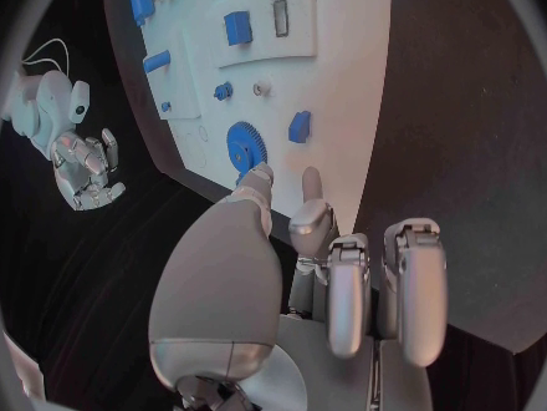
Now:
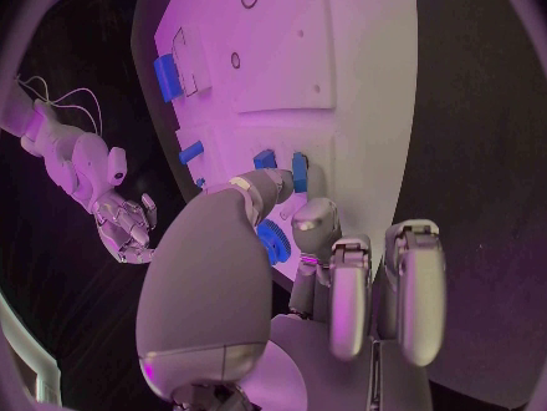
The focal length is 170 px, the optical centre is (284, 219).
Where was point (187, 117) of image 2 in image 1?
[155, 34]
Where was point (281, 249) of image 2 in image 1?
[256, 153]
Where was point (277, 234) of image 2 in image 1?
[251, 132]
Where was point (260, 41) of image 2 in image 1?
out of view
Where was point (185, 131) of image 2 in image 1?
[153, 50]
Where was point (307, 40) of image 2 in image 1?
out of view
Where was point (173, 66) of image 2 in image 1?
out of view
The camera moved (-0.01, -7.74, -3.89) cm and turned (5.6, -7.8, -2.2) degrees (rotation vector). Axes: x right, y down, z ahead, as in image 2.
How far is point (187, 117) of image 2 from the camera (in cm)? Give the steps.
In image 1: (155, 34)
Lens distortion: too large to triangulate
Depth: about 24.2 cm
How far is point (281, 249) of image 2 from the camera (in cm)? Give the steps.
In image 1: (256, 153)
Lens distortion: too large to triangulate
Depth: about 23.9 cm
